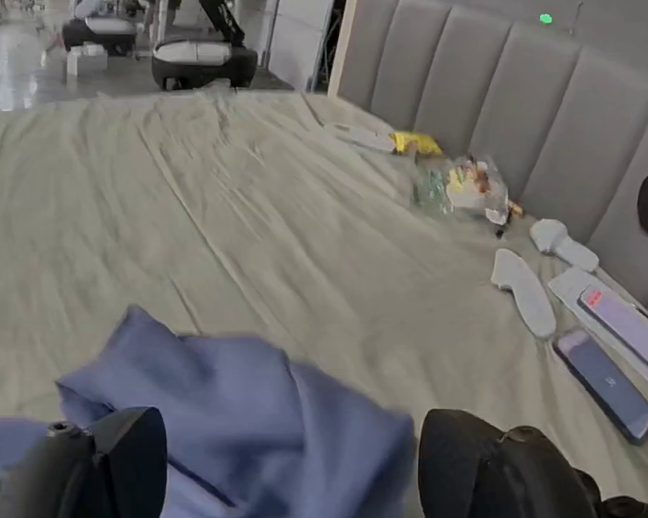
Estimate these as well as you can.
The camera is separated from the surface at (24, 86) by 224.3 cm.
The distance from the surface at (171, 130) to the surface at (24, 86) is 272.8 cm.
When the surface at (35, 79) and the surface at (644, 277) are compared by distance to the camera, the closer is the surface at (644, 277).
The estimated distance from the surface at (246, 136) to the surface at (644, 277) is 77.2 cm.
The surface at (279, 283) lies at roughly 41.5 cm from the camera.
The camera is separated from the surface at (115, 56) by 303.0 cm.
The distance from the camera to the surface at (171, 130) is 67.4 cm.
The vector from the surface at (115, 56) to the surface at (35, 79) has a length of 86.9 cm.
